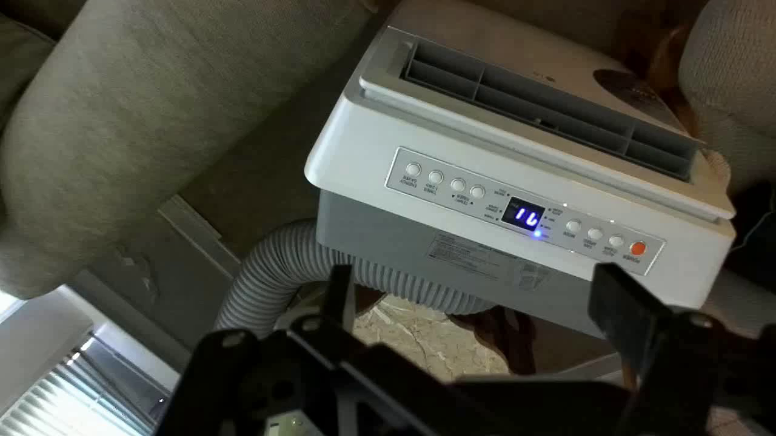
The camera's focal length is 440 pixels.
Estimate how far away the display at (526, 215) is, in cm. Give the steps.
Physical span ≈ 3.9 cm
Edge pixels: (506, 208), (539, 220)
Apparent span = √((539 − 506)² + (220 − 208)²) = 35 px
Distance = focal length × physical span / apparent span = 440 × 3.9 / 35 = 49.0 cm
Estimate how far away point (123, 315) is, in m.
1.228
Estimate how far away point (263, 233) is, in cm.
157.2
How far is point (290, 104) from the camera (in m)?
1.318
